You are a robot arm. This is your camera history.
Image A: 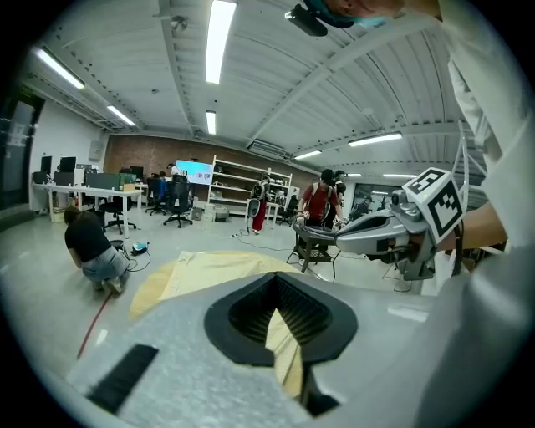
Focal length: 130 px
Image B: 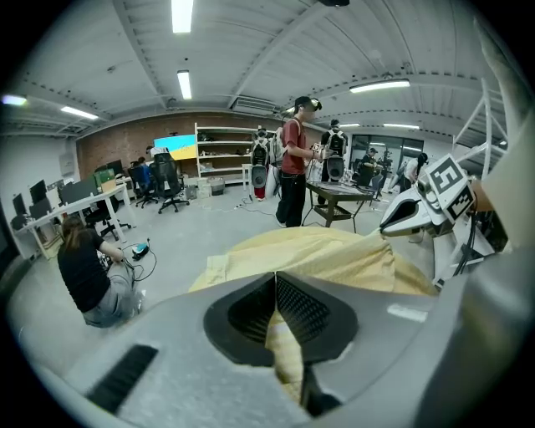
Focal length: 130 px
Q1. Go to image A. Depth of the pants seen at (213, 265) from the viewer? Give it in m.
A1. 0.45

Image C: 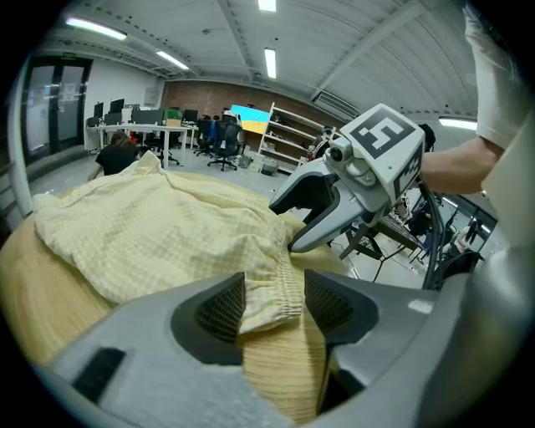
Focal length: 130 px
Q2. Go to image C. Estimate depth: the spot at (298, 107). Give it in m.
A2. 3.48

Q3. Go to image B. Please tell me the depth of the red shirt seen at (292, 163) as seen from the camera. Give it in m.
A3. 1.25

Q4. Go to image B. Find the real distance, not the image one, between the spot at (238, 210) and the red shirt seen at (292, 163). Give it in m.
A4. 1.50

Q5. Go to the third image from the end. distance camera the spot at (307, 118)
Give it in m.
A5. 2.47

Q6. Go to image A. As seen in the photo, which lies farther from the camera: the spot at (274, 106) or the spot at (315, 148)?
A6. spot at (315, 148)

